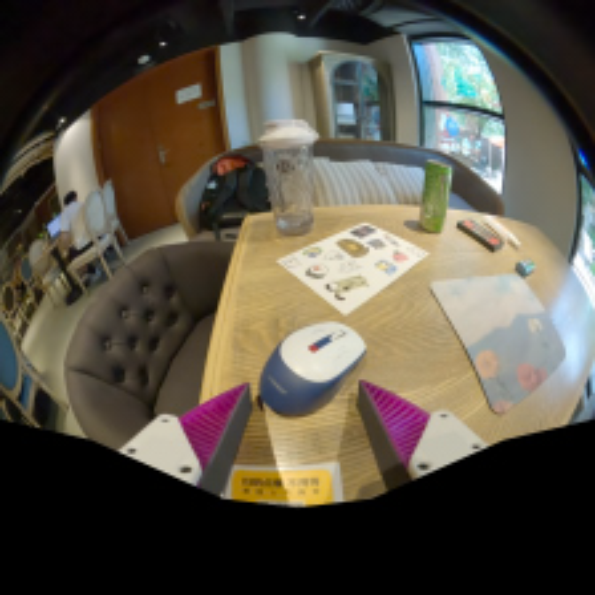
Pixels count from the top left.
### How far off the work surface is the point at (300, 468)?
Around 0.000 m

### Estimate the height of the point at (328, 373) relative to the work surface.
Around 0.033 m

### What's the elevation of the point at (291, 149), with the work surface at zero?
Around 0.165 m

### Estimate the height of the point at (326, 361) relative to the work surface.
Around 0.034 m

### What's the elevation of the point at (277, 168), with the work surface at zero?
Around 0.134 m

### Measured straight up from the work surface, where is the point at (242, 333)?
Around 0.000 m

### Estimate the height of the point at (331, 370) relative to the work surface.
Around 0.032 m

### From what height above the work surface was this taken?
Around 0.205 m

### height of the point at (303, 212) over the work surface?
Around 0.047 m

